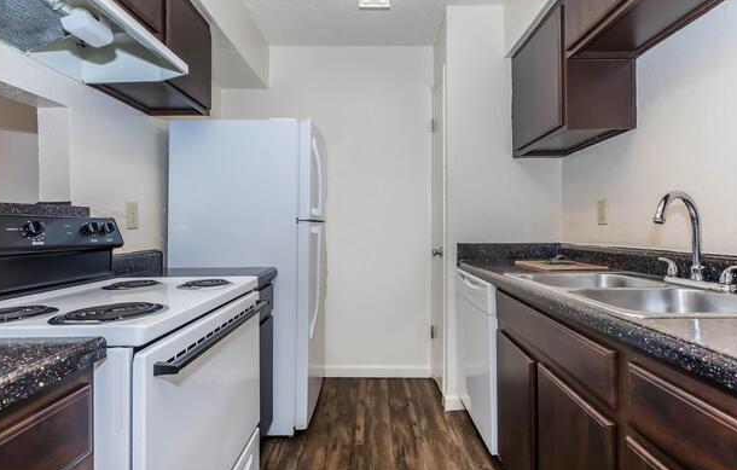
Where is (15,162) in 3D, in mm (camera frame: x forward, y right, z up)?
(1722, -1542, 316)

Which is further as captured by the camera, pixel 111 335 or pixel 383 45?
pixel 383 45

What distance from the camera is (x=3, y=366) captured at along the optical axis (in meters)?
0.55

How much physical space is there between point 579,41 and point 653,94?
37 centimetres

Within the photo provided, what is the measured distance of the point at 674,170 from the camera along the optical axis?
4.98 ft

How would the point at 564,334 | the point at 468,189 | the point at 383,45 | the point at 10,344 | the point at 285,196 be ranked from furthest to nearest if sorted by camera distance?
the point at 383,45
the point at 468,189
the point at 285,196
the point at 564,334
the point at 10,344

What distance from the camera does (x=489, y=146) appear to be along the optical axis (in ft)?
7.76

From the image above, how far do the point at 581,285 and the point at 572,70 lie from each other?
94 cm

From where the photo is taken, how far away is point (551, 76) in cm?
186

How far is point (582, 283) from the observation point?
5.67ft

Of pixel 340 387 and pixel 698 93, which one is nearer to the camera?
pixel 698 93

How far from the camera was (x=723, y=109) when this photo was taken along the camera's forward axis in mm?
1309

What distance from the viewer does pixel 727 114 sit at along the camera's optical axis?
1.29m

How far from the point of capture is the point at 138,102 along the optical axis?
1.74 meters

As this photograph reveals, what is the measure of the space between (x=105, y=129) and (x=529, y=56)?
6.69ft

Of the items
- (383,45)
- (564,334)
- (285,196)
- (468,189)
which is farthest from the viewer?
(383,45)

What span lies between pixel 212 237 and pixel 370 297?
4.14 ft

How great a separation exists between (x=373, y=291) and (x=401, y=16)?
180cm

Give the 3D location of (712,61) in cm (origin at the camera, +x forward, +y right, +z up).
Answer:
(135, 115, 58)

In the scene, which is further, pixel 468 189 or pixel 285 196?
pixel 468 189

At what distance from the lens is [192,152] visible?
1967 mm

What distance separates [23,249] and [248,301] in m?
0.63

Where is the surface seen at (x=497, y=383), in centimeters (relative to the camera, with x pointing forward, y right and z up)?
(168, 54, -63)
